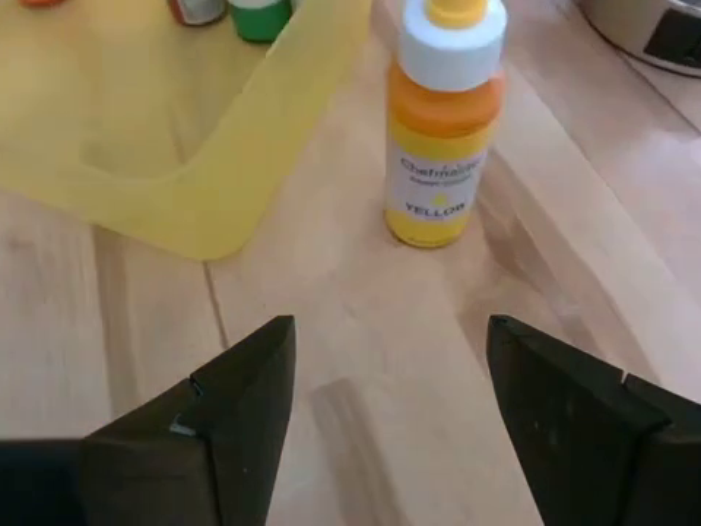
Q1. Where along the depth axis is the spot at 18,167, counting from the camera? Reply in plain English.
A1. The distance from the camera to the spot at 18,167 is 23.2 cm.

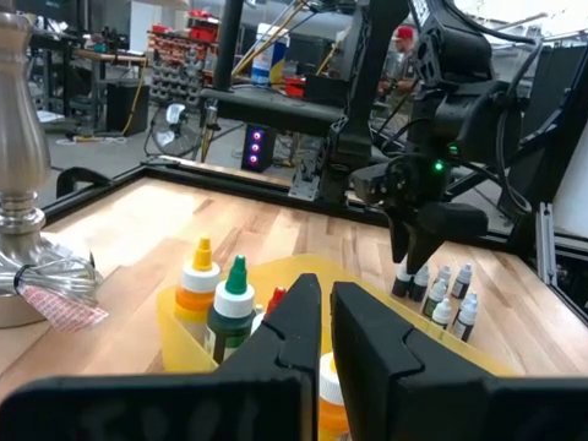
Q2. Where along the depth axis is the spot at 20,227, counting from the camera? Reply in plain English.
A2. The distance from the camera to the spot at 20,227 is 36.1 cm.

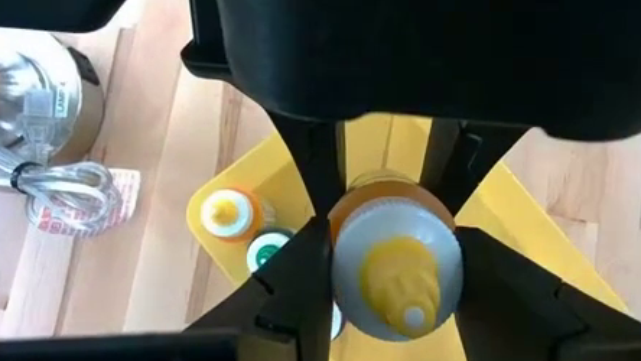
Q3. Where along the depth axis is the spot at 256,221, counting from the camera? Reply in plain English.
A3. The distance from the camera to the spot at 256,221 is 28.9 cm.

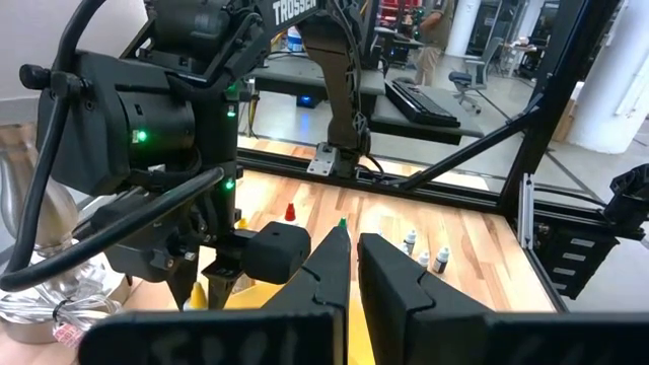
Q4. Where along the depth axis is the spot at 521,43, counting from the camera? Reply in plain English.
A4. The distance from the camera to the spot at 521,43 is 479.9 cm.

